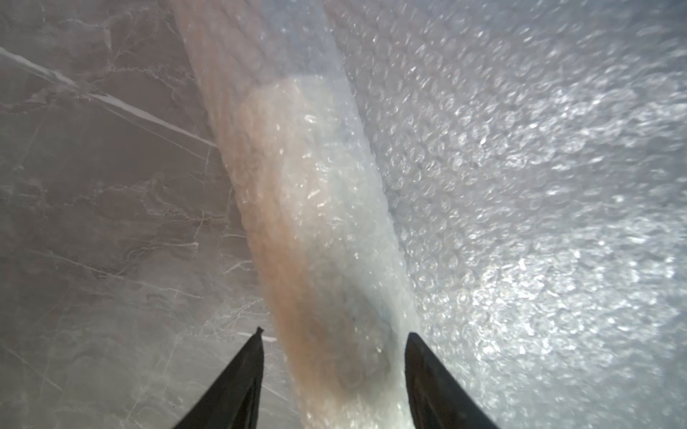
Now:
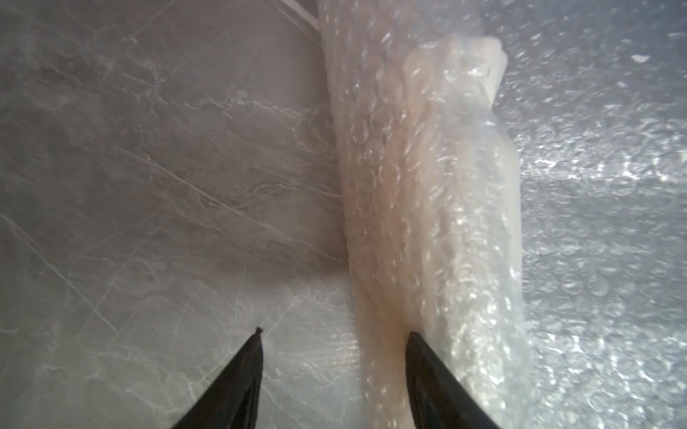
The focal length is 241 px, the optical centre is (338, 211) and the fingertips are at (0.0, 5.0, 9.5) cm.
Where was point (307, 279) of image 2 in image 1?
[182, 318]
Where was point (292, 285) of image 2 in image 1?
[172, 325]
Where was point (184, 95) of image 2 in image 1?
[62, 197]
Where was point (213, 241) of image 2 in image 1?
[109, 305]
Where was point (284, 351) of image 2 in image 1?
[180, 381]
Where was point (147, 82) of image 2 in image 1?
[36, 195]
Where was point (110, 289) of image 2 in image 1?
[50, 358]
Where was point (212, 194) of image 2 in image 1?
[99, 268]
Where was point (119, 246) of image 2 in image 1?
[48, 325]
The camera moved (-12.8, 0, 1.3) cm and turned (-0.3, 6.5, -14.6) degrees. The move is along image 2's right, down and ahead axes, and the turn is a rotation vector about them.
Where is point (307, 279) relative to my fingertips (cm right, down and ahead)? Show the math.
Match in image 1: (182, 318)
Lens distortion: small
Corrected for the turn = (182, 318) rotated by (0.3, -6.5, 14.6) degrees = (116, 276)
Shift in x = 116 - 307 = -191 px
Pixels from centre = 116 - 338 = -222 px
Depth = (focal length * move right - pixels from centre * move ahead) / shift = (241 * (-12.8) - (-222) * 1.3) / (-191) = (-3084.8 - (-288.6)) / (-191) = -2796.2 / (-191) = 14.6 cm
Right of the camera: about -1.9 cm
Down from the camera: about 3.9 cm
Offset = (right, down, depth) - fingertips = (-1.9, 3.9, 14.6) - (0.0, 5.0, 9.5) = (-1.9, -1.1, 5.1) cm
Would the fingertips close on that exact spot? no
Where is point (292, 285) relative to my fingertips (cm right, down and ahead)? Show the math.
Match in image 1: (172, 325)
Lens distortion: small
Corrected for the turn = (172, 325) rotated by (0.3, -6.5, 14.6) degrees = (102, 281)
Shift in x = 102 - 292 = -190 px
Pixels from centre = 102 - 338 = -236 px
Depth = (focal length * move right - pixels from centre * move ahead) / shift = (241 * (-12.8) - (-236) * 1.3) / (-190) = (-3084.8 - (-306.8)) / (-190) = -2778 / (-190) = 14.6 cm
Right of the camera: about -2.8 cm
Down from the camera: about 4.2 cm
Offset = (right, down, depth) - fingertips = (-2.8, 4.2, 14.6) - (0.0, 5.0, 9.5) = (-2.8, -0.8, 5.1) cm
Would the fingertips close on that exact spot? no
